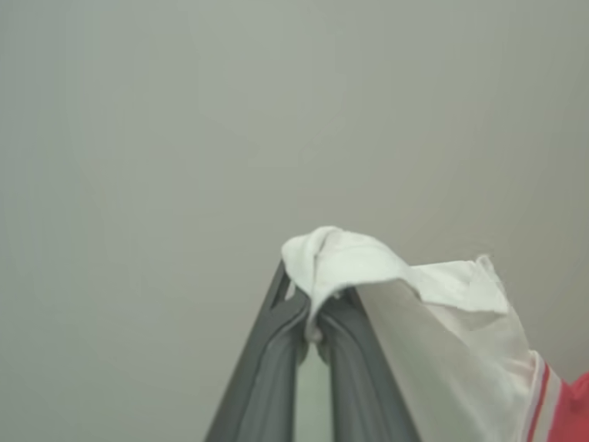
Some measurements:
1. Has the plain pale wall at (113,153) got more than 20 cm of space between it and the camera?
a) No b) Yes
b
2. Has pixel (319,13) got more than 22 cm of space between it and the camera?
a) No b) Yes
b
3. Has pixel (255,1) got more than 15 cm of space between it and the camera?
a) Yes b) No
a
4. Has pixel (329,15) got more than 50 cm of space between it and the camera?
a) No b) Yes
a
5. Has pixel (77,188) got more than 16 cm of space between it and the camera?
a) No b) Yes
b
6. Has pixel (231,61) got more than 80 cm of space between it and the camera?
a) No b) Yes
a
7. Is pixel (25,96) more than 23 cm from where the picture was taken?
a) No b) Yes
b
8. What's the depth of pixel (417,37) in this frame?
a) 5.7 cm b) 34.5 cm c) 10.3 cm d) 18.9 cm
b
